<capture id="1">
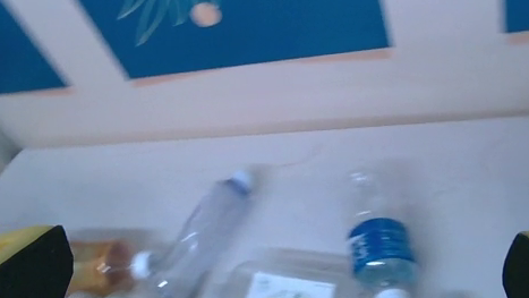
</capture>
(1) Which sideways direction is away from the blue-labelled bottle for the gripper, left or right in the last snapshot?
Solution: left
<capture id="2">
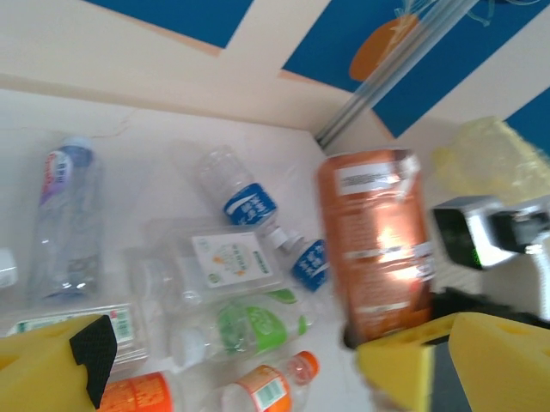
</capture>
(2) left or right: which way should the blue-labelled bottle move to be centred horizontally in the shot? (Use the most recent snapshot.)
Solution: right
